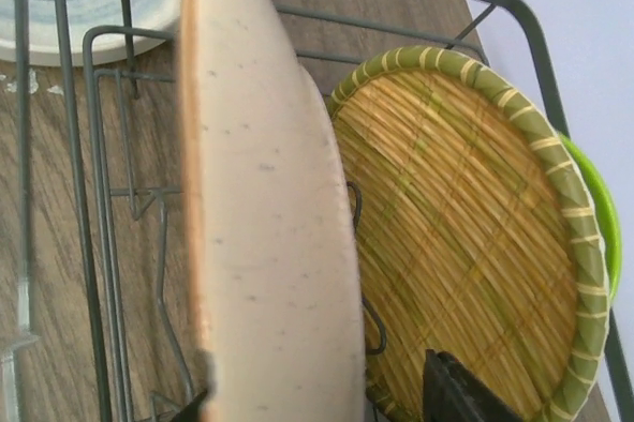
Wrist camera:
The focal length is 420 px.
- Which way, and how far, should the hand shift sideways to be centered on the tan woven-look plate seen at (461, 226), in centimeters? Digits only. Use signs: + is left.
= -4.5
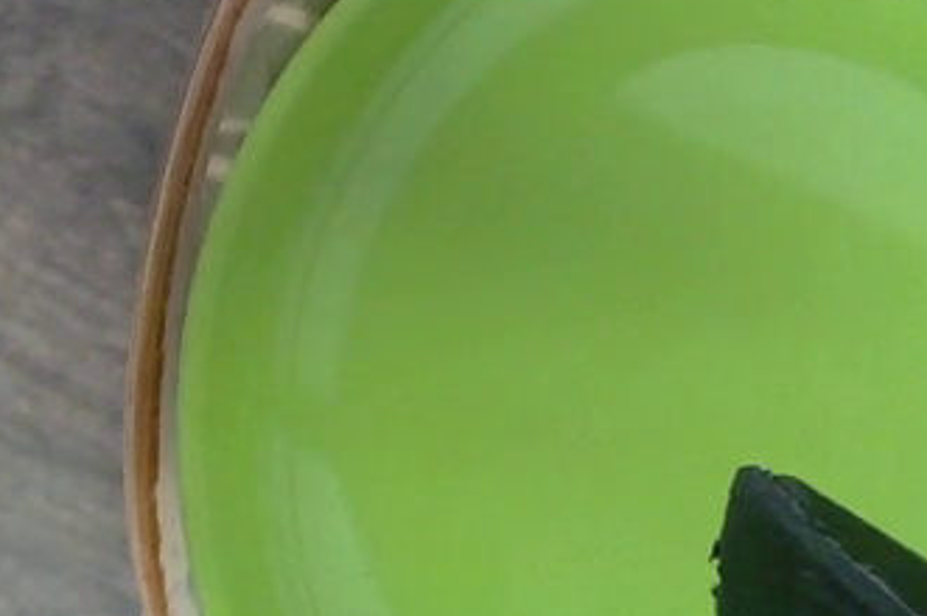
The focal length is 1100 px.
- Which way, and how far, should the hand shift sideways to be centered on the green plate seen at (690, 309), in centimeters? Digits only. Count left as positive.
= -4.7
